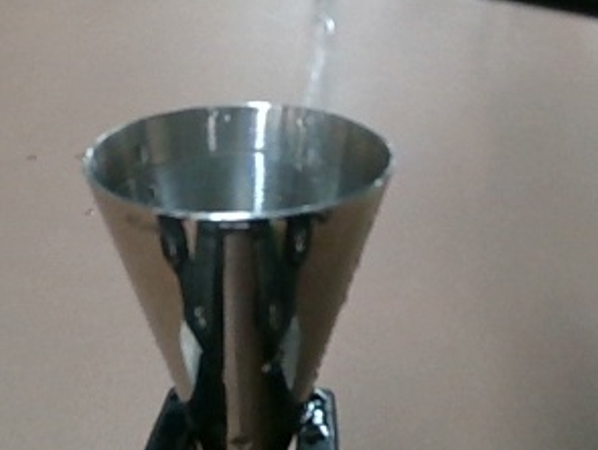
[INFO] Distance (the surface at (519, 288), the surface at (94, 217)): 23.8cm.
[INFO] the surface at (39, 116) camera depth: 55.5cm.
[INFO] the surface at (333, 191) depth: 12.8cm.
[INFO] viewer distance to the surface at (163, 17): 77.7cm.
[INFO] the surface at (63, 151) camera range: 51.2cm.
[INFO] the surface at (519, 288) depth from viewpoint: 42.1cm.
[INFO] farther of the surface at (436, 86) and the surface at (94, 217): The surface at (436, 86).
